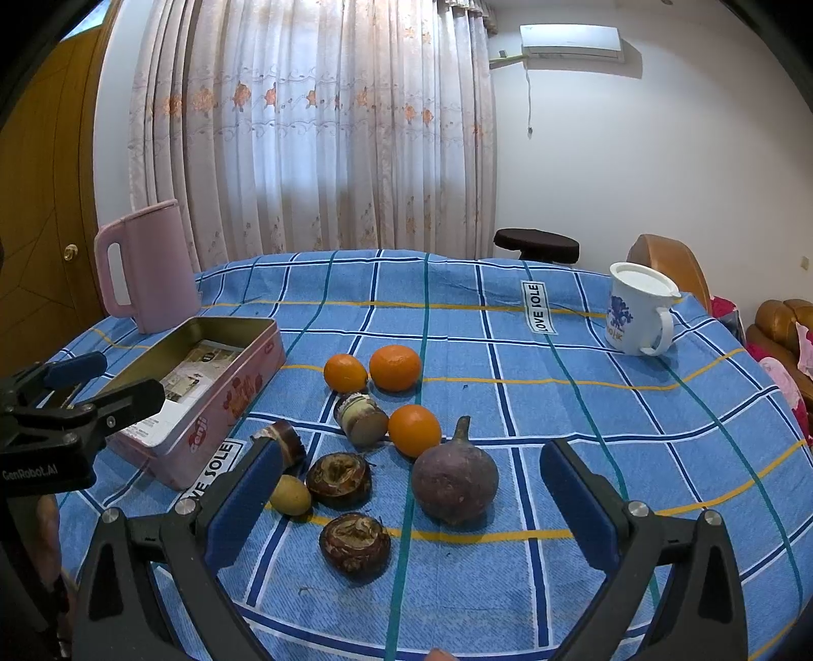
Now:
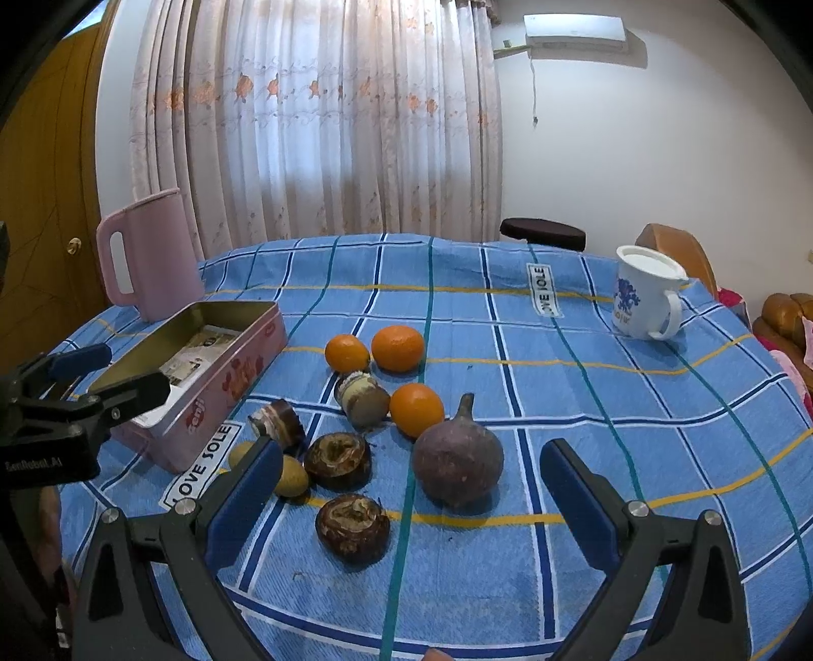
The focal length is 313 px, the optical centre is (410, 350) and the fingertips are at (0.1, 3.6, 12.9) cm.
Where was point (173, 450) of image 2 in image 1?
[176, 468]
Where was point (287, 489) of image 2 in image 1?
[290, 508]
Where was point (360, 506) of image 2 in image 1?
[363, 525]
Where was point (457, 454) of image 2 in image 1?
[455, 476]
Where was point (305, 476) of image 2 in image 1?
[308, 495]
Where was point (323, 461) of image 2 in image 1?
[325, 481]
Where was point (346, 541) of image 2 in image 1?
[350, 558]
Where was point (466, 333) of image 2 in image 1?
[461, 351]
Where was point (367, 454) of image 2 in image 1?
[367, 474]
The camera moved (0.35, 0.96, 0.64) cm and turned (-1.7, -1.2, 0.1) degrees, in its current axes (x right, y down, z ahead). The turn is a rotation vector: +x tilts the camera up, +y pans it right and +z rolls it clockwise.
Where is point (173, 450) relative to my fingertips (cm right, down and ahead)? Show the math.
In image 1: (176, 468)
Lens distortion: large, but it mostly cancels out here
Corrected for the turn = (176, 468) rotated by (1.7, 1.2, -0.1) degrees = (189, 456)
Shift in x = 189 - 173 = 16 px
Pixels from centre = 189 - 410 = -221 px
Depth = (focal length * move right - pixels from centre * move ahead) / shift = (313 * 0.35 - (-221) * 0.64) / 16 = (109.55 - (-141.44)) / 16 = 250.99 / 16 = 15.7 cm
Right of the camera ≈ -15.9 cm
Down from the camera ≈ 6.7 cm
From the fingertips = (right, down, depth) - fingertips = (-15.9, 6.7, 15.7) - (0.1, 3.6, 12.9) = (-16.0, 3.1, 2.8) cm
Between the fingers? no
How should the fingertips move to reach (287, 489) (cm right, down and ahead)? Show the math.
In image 1: (290, 508)
Lens distortion: too large to triangulate
Depth by eye ≈ 16.0 cm
Right of the camera ≈ -7.2 cm
Down from the camera ≈ 8.2 cm
From the fingertips = (right, down, depth) - fingertips = (-7.2, 8.2, 16.0) - (0.1, 3.6, 12.9) = (-7.3, 4.6, 3.1) cm
Between the fingers? no
